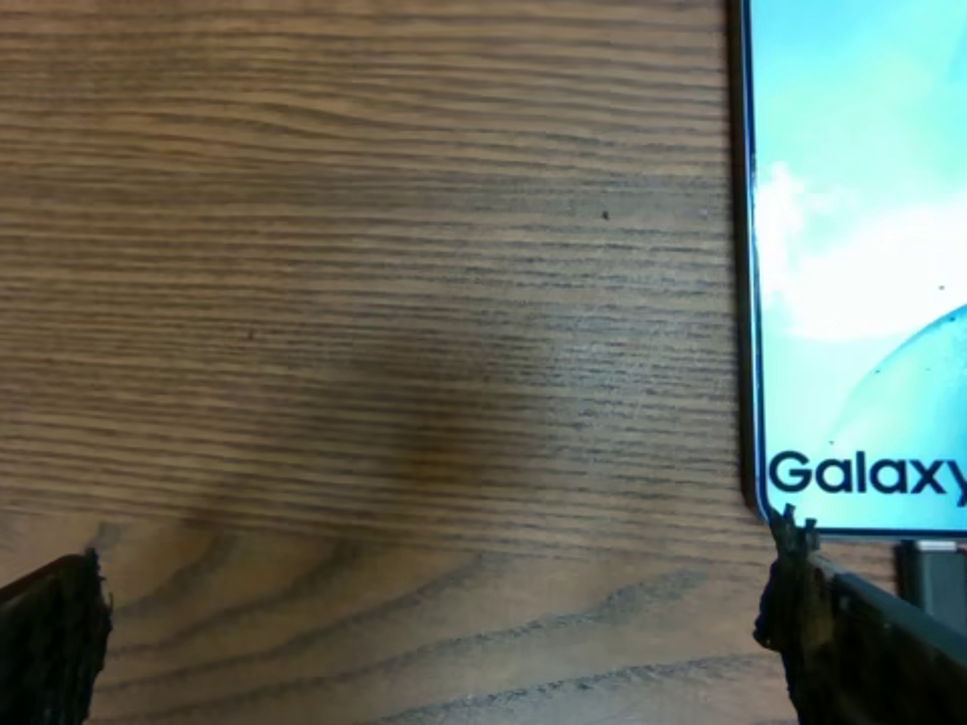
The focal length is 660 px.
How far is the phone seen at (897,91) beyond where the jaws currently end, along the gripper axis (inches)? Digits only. 3.4
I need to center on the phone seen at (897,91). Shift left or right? right
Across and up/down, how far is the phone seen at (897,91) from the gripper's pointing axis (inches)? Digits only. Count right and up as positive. (4.2, 2.5)
